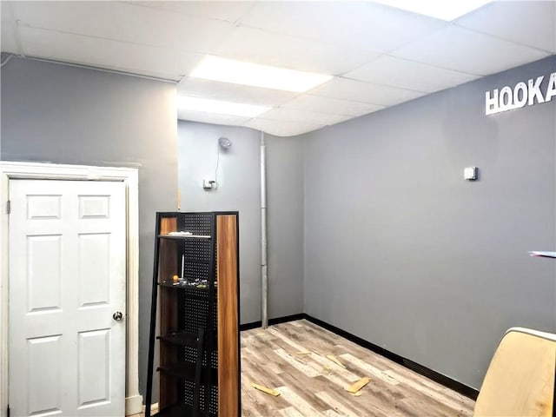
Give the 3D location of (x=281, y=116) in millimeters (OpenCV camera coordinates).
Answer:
(36, -1097, 4480)

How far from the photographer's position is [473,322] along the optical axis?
3.26 metres

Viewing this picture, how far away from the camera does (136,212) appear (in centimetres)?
306

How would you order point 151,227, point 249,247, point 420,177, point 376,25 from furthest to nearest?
point 249,247, point 420,177, point 151,227, point 376,25

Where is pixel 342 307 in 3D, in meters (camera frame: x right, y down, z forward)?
(0.84, 1.30, 4.88)

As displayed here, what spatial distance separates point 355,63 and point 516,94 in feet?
4.22

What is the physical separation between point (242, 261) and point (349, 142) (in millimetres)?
2147

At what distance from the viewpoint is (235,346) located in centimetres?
266

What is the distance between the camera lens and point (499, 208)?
3.05 metres

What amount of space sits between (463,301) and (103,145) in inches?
132

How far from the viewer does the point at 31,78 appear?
9.06 feet

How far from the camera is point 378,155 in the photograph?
4293 mm

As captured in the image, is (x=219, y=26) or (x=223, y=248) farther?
(x=223, y=248)

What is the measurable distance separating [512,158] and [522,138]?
0.54 feet

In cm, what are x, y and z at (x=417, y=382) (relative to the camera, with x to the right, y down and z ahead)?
(133, 166, 357)

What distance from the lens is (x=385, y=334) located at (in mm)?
4207

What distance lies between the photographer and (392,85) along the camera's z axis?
132 inches

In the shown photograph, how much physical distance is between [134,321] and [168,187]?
3.78 feet

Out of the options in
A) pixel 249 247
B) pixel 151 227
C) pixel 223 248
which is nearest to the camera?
pixel 223 248

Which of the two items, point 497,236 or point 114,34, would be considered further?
point 497,236

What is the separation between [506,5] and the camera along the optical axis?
200 centimetres

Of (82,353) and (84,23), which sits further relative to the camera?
(82,353)

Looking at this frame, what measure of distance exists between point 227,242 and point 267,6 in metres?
1.51
